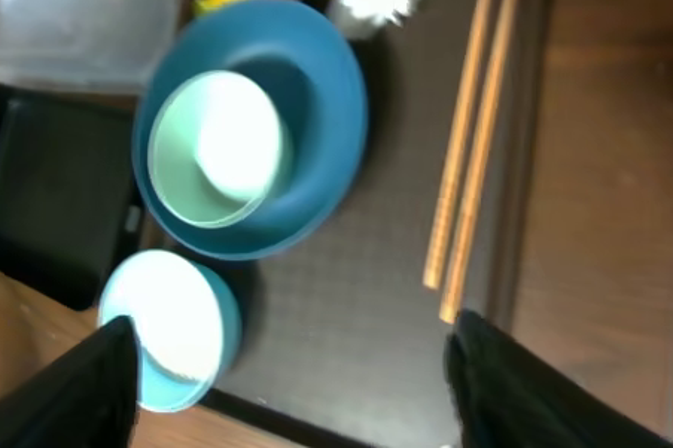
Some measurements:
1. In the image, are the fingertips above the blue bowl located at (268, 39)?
No
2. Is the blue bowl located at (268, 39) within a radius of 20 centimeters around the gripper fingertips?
No
